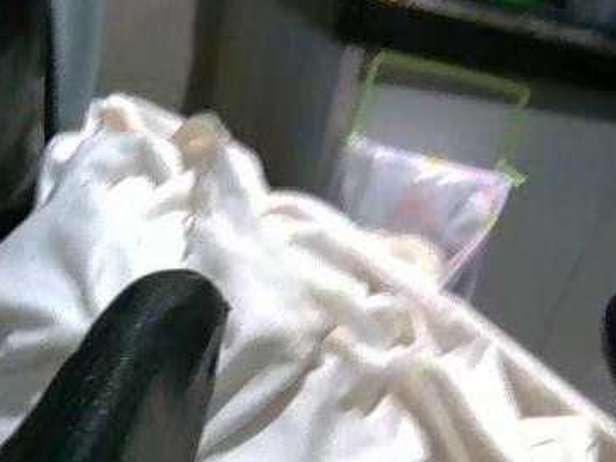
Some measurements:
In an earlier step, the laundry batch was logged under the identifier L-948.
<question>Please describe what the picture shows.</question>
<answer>The picture shows crumpled white fabric in front of dark gripper fingers, with a translucent bag hanging from a green frame against pale cabinets beneath a dark counter edge.</answer>
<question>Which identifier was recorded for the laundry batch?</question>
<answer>The laundry batch was recorded under the identifier L-948.</answer>
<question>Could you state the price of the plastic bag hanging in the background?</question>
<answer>The price of the bag cannot be determined from the photo.</answer>
<question>Seen from the camera, which is farther off, the green-framed bag at (428, 192) or the point at (615, 437)?</question>
<answer>The green-framed bag at (428, 192).</answer>
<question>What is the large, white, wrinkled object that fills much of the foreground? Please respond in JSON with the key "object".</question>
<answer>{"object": "fabric"}</answer>
